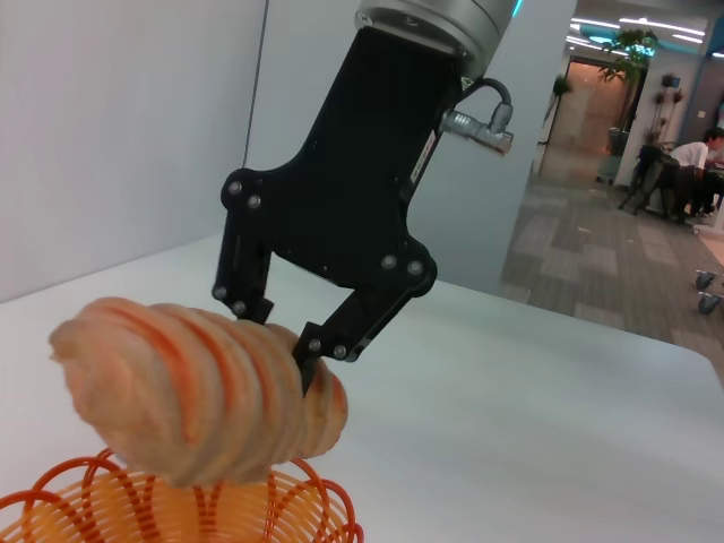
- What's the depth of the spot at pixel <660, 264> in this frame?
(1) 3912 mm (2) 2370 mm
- (1) 3912 mm
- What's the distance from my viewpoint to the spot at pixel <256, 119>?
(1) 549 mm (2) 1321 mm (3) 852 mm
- (3) 852 mm
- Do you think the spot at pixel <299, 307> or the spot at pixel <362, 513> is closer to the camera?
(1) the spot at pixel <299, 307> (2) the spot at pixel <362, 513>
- (2) the spot at pixel <362, 513>
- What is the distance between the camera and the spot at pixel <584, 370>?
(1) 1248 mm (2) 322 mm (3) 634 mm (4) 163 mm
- (3) 634 mm
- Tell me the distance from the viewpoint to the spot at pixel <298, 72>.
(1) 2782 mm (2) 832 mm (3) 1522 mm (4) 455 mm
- (2) 832 mm
